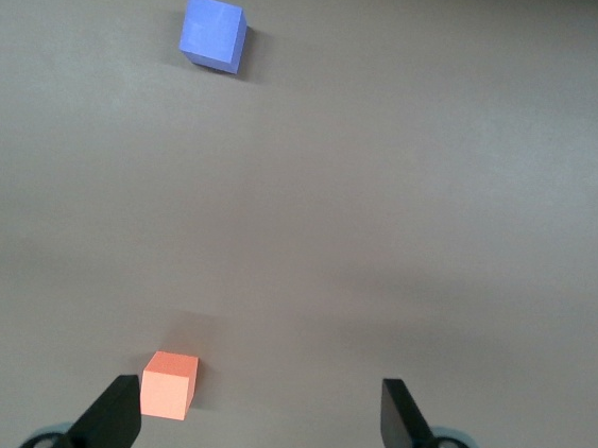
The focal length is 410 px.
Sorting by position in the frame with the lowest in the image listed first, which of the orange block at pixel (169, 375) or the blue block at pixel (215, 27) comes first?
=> The orange block.
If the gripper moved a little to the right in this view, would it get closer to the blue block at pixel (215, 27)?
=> No.
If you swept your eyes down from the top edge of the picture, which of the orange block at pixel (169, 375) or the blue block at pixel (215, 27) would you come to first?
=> The blue block.
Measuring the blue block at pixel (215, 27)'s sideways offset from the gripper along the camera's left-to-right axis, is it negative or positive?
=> Negative.
